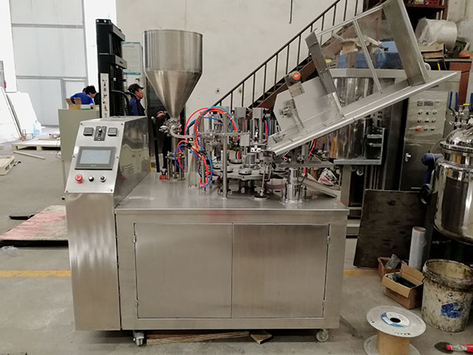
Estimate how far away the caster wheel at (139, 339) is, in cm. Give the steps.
Opposite edges: (139, 331), (139, 346)
True span ≈ 9.1 cm
Span in pixels = 346 − 331 = 15 px
Focal length ≈ 370 px
Depth = focal length × true span ÷ span in pixels = 370 × 9.1 ÷ 15 = 224.5 cm
